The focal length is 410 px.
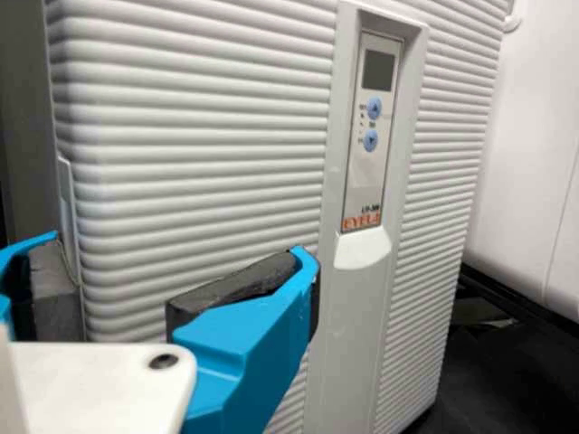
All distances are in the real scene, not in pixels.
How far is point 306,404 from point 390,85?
0.211 m

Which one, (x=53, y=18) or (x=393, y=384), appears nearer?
(x=53, y=18)

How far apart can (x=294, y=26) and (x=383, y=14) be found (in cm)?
6.5

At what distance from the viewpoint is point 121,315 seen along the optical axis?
0.175 metres

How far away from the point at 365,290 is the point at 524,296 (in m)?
0.205

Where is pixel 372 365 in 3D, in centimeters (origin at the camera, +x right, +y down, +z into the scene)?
(6.6, 11.6, 31.3)

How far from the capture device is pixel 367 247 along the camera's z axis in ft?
0.893

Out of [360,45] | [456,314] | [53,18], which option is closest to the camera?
[53,18]

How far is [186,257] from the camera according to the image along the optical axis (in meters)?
0.187

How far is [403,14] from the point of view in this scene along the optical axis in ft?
0.790

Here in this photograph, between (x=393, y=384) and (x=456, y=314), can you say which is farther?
(x=456, y=314)

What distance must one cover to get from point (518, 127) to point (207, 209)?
0.310m

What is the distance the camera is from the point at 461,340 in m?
0.583

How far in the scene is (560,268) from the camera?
33.5 cm

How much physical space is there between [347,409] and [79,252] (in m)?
0.229

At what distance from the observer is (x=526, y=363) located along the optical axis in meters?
0.551

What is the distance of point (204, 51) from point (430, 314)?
298 millimetres

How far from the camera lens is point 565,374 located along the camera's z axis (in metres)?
0.531

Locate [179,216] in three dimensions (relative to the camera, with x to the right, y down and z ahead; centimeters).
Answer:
(-4.7, 0.1, 18.0)

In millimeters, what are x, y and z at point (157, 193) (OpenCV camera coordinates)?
(-54, -9, 172)

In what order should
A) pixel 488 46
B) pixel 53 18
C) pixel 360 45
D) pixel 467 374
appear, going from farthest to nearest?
pixel 467 374
pixel 488 46
pixel 360 45
pixel 53 18

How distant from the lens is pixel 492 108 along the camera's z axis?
391mm
